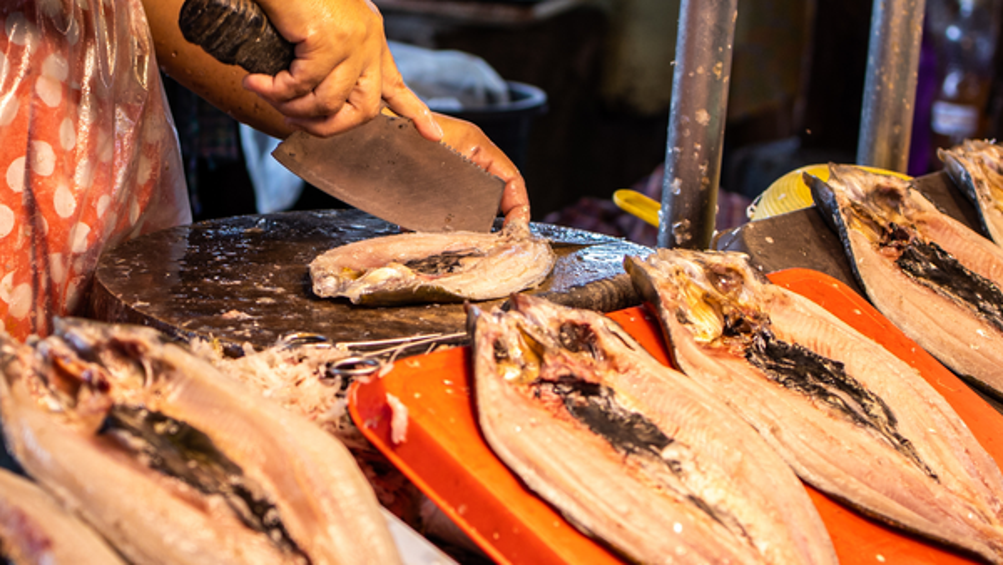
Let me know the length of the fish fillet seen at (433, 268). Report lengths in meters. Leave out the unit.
0.201

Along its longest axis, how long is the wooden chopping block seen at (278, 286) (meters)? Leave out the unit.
0.449

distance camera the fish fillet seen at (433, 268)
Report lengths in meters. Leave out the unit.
0.894

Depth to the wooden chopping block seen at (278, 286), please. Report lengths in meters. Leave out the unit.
0.861

